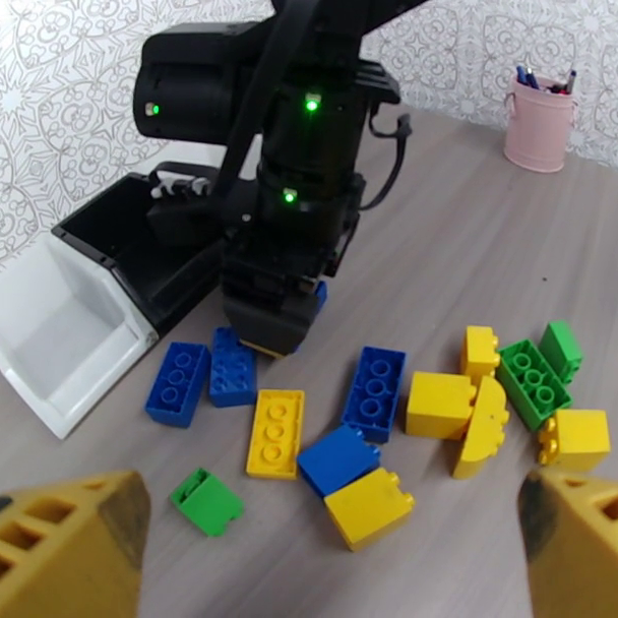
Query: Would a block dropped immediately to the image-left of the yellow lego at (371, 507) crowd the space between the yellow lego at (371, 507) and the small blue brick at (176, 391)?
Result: yes
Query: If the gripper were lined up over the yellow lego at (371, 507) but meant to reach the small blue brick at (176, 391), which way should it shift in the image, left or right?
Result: left
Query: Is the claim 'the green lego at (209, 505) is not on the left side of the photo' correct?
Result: no
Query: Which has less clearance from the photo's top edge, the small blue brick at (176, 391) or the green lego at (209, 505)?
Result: the small blue brick
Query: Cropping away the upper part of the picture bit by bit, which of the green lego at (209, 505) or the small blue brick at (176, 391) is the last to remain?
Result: the green lego
